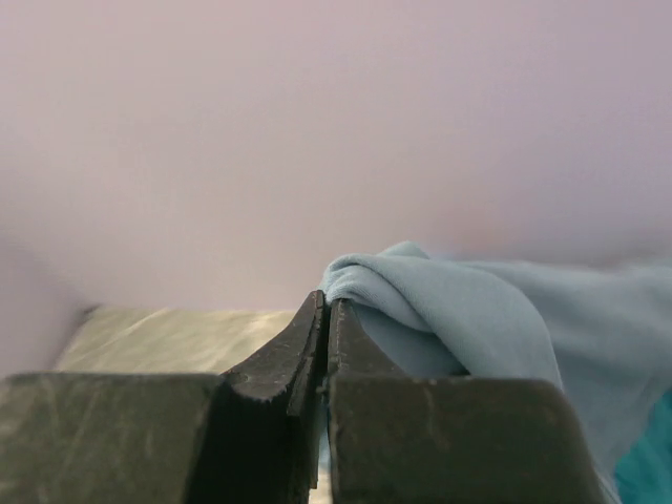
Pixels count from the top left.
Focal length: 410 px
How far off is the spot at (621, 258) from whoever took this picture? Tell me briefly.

Looking through the camera, the spot at (621, 258) is about 51 cm away.

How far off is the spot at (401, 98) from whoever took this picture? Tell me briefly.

Looking through the camera, the spot at (401, 98) is about 40 cm away.

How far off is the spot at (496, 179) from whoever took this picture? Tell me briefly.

Looking through the camera, the spot at (496, 179) is about 45 cm away.

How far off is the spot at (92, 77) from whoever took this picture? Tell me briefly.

Looking through the camera, the spot at (92, 77) is about 44 cm away.

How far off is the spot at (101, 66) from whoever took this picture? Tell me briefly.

Looking through the camera, the spot at (101, 66) is about 43 cm away.

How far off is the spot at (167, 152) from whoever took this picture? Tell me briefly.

Looking through the camera, the spot at (167, 152) is about 51 cm away.

